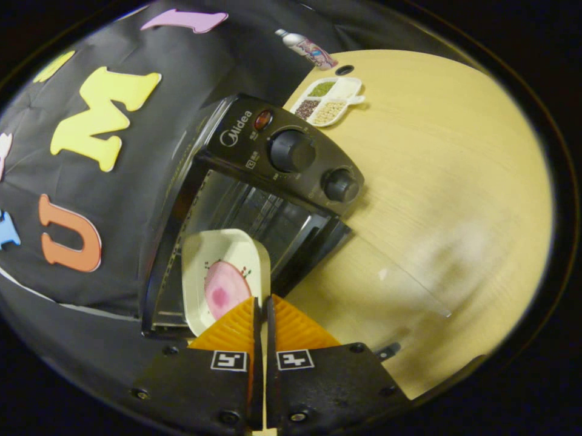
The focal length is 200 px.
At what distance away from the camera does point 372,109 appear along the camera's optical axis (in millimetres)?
247

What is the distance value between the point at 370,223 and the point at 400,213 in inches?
1.60

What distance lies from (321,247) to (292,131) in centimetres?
15.3

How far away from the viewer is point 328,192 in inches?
7.06

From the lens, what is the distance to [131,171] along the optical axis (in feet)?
1.190

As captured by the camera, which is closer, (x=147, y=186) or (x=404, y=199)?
(x=404, y=199)

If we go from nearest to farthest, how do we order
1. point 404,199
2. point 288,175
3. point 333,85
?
point 288,175 < point 404,199 < point 333,85

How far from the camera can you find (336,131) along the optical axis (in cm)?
29.4

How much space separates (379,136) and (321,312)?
0.280m

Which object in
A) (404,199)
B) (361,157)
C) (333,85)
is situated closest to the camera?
(404,199)

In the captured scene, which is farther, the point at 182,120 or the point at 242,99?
the point at 182,120

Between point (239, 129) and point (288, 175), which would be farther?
point (288, 175)

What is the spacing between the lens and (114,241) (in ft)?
1.290

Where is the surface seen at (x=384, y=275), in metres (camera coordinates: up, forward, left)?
(-0.070, 0.187, -0.105)

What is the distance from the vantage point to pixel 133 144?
338 mm

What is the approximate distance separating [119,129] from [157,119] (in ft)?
0.368

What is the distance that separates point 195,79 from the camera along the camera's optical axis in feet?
1.103

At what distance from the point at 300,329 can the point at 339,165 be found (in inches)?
6.16

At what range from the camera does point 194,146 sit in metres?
0.110

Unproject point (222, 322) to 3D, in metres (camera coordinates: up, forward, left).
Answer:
(-0.071, 0.095, 0.038)

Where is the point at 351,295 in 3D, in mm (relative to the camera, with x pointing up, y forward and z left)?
(-101, 204, -75)

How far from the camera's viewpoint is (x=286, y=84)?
1.564ft

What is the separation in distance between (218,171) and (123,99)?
1.647 ft
